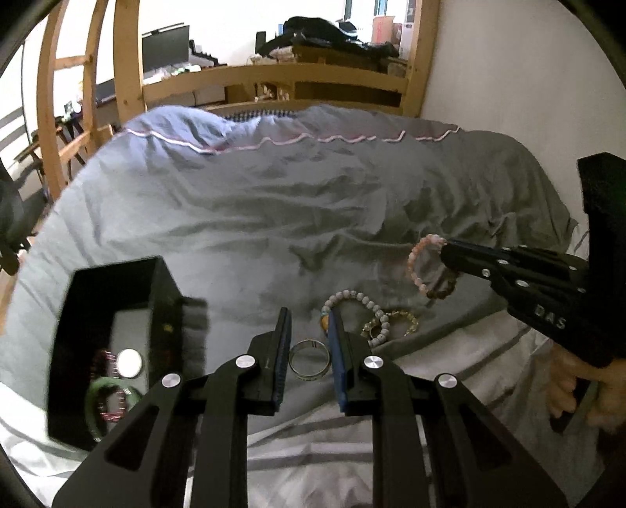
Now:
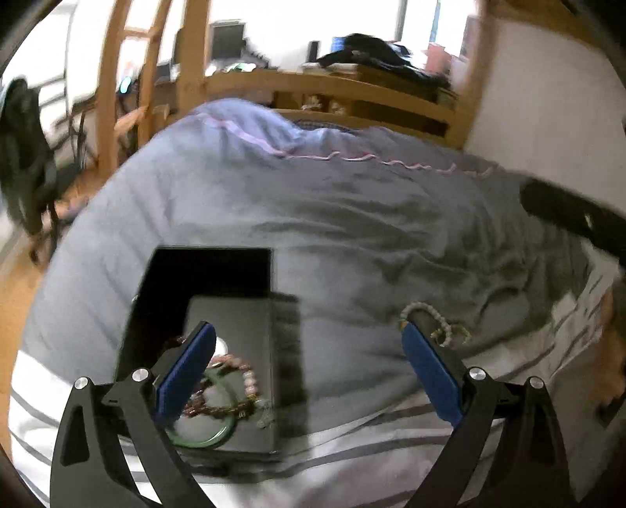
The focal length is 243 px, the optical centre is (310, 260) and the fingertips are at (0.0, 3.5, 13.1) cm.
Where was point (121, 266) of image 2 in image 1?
[59, 293]
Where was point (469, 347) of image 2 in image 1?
[414, 339]
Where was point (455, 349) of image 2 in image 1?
[395, 342]
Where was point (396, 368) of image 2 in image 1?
[311, 372]
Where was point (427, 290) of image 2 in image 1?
[359, 275]
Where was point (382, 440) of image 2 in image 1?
[288, 454]
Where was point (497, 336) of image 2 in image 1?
[452, 321]
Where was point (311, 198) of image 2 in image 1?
[229, 192]
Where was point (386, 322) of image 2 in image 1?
[307, 317]
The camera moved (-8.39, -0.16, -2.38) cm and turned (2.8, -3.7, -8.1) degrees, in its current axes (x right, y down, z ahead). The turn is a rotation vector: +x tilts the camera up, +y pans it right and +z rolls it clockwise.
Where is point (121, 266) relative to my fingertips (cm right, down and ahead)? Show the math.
Same point in image 1: (59, 293)
Lens distortion: too large to triangulate
Depth: about 20.5 cm
Right of the camera: about -20.8 cm
Down from the camera: about 0.7 cm
Offset = (right, down, depth) - fingertips = (-20.8, 0.7, 20.5) - (0.0, 3.5, 13.1) = (-20.8, -2.8, 7.4) cm
Would the fingertips close on that exact spot? no
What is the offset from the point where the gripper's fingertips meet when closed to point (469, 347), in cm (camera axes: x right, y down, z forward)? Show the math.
Same point in image 1: (414, 339)
Lens distortion: too large to triangulate
Depth: about 20.7 cm
Right of the camera: about 17.1 cm
Down from the camera: about 9.5 cm
Offset = (right, down, depth) - fingertips = (17.1, 9.5, 20.7) - (0.0, 3.5, 13.1) = (17.1, 6.0, 7.6) cm
Would the fingertips close on that exact spot? no
